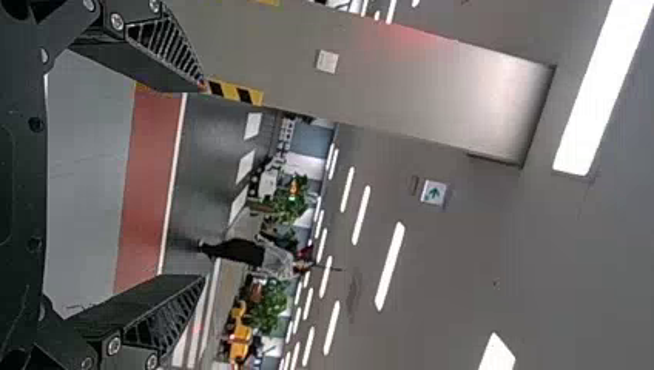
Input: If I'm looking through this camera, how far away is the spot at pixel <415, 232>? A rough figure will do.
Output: It's 13 feet away.
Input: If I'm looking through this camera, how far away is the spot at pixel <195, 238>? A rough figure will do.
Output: It's 13 feet away.
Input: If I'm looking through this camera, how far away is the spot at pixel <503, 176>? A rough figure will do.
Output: It's 8 feet away.
